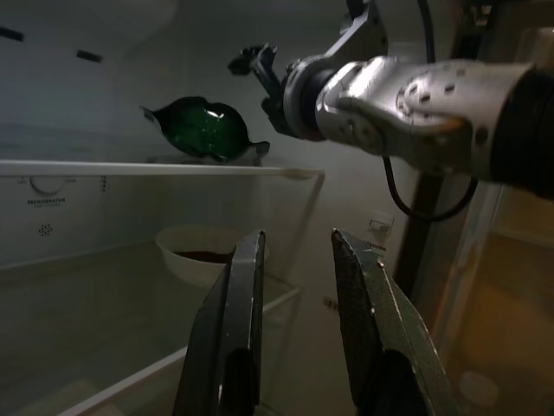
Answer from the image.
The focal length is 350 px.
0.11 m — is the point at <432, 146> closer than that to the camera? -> No
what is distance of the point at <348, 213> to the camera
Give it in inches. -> 18 in
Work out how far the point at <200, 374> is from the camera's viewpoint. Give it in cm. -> 6 cm
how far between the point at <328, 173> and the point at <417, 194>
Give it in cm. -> 12 cm
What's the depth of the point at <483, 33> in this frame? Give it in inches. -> 13 in
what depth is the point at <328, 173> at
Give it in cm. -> 47 cm
